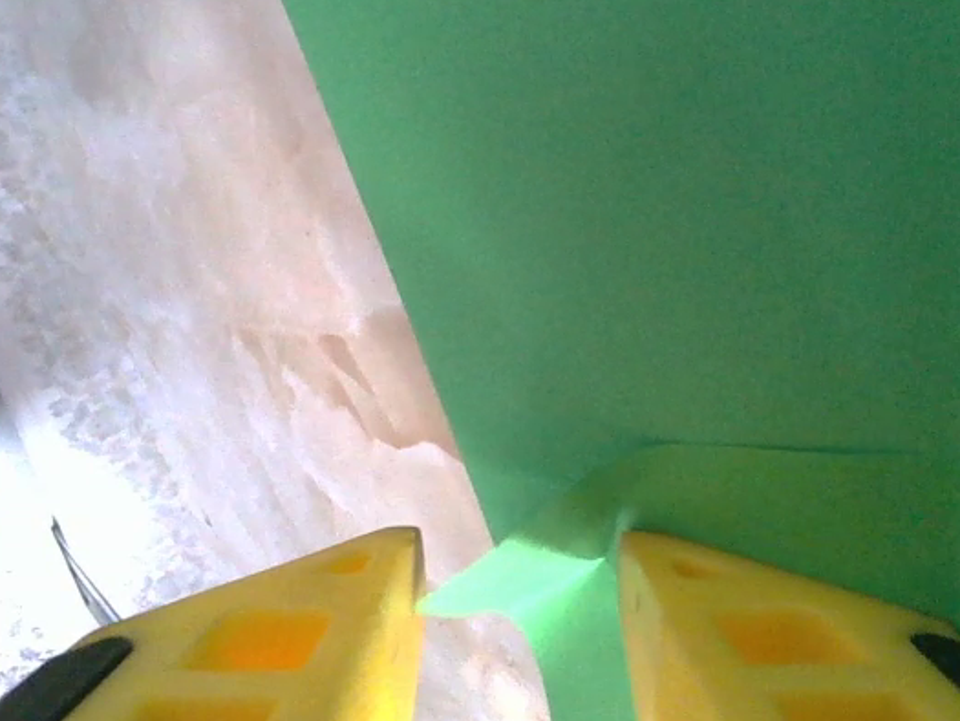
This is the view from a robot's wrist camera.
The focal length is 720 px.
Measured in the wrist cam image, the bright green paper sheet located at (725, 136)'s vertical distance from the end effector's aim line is 0.057 meters up.
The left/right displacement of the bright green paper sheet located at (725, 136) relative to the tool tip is 0.017 meters to the right.
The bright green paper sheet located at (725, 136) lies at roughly 0.063 meters from the camera.
